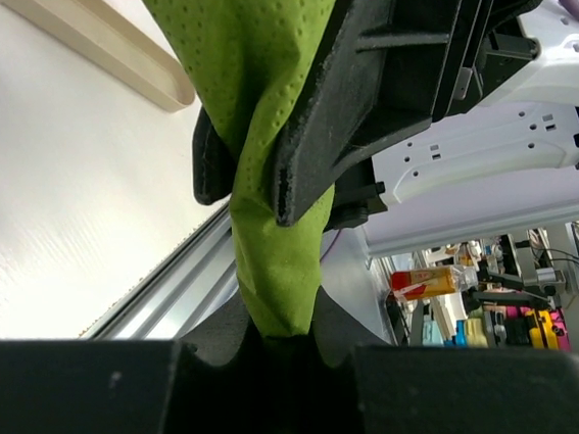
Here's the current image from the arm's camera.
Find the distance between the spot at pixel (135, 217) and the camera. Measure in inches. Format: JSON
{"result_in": 13}
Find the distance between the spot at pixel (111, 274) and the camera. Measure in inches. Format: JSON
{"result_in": 11}
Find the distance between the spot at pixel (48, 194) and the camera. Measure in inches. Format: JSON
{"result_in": 10}
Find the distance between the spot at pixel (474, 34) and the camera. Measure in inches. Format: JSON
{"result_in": 5}
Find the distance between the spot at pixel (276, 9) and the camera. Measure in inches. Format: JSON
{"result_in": 2}
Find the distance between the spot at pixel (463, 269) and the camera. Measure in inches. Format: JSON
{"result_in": 35}
